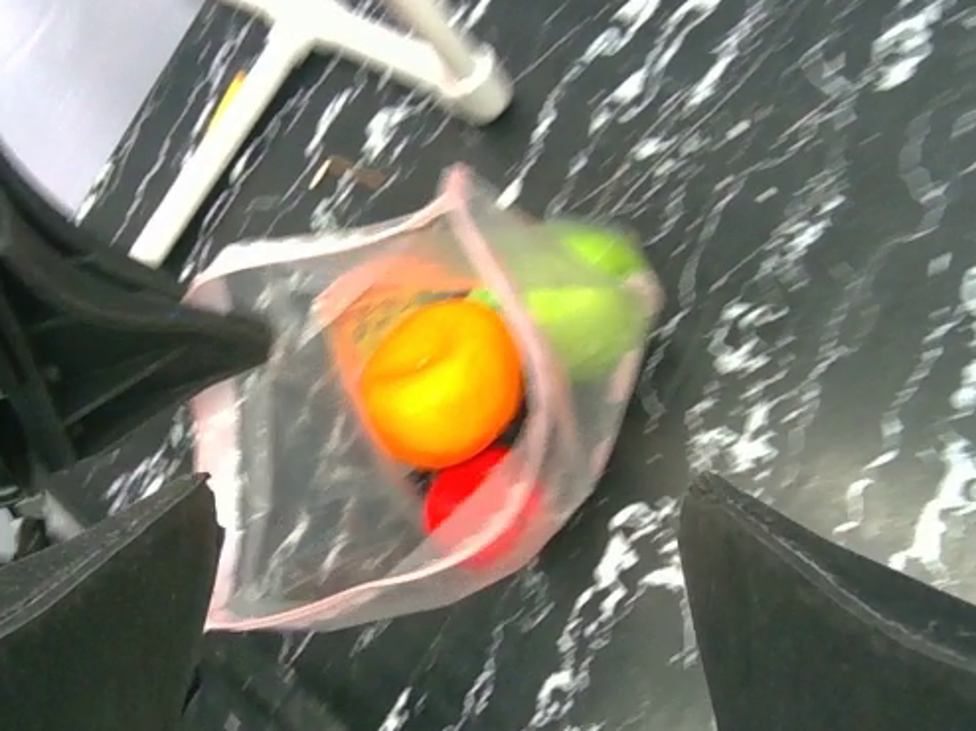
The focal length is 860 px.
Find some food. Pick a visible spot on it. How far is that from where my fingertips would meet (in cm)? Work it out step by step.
Where the fingertips would meet: at (446, 488), depth ≈ 14.9 cm
Food: at (441, 388), depth ≈ 35.2 cm
Forward = object depth - fingertip depth = 35.2 - 14.9 = 20.3 cm
Right of the fingertips ≈ -0.5 cm
Down from the fingertips ≈ -1.5 cm
Distance = √(forward² + right² + down²) = √(20.3² + (-0.5)² + (-1.5)²) = 20.4 cm
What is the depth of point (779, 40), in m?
0.529
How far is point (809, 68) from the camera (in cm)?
51.6
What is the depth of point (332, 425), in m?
0.346
